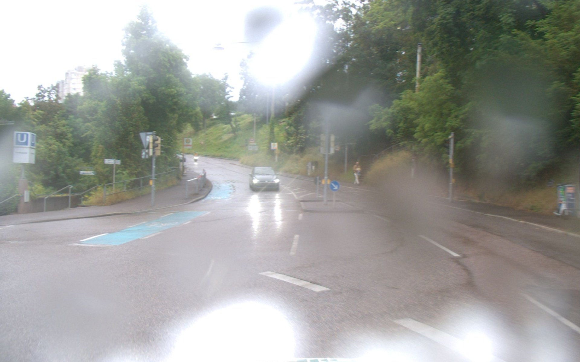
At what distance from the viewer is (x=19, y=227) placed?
15.3 meters

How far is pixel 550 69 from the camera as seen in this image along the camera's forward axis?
15728 millimetres

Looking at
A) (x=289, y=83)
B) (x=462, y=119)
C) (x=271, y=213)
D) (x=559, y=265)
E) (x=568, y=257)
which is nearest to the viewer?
(x=559, y=265)

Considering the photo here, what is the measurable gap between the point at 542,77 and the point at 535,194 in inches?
237

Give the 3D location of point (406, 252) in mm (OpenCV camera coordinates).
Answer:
(2232, 1428, 9728)

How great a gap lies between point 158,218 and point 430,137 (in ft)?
54.7

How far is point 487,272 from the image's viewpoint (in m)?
7.80

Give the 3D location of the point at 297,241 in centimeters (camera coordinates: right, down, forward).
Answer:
(6, 138, 1107)

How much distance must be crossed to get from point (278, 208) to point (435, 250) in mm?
10778

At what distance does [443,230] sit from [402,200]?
11787 millimetres

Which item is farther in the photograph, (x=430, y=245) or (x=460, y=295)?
(x=430, y=245)

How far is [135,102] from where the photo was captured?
27.2 m

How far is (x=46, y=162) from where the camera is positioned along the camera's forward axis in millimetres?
52781

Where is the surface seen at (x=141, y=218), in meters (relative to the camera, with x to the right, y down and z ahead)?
(-5.32, 1.35, 16.94)

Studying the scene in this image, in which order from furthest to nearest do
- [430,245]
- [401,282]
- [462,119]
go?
[462,119]
[430,245]
[401,282]

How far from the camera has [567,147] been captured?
17.1 metres

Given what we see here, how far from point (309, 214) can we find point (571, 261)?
9.57m

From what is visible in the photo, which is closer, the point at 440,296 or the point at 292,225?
the point at 440,296

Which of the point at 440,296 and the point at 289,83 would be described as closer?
the point at 440,296

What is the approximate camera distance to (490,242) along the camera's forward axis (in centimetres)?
1121

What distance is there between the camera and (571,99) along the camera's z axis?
15242 mm

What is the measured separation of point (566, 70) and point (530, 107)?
1512mm

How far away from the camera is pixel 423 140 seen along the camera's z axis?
27218 mm
